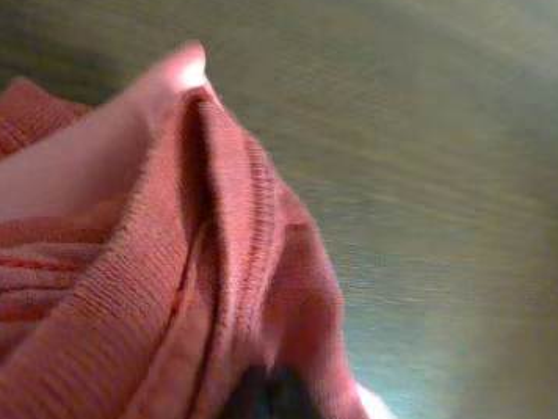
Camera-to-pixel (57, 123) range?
17.5 centimetres
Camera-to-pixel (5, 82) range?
17.6 centimetres
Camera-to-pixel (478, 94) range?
30.2 centimetres
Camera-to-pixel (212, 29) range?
21.6 centimetres
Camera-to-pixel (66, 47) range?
18.7 centimetres
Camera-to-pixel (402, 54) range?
27.2 centimetres
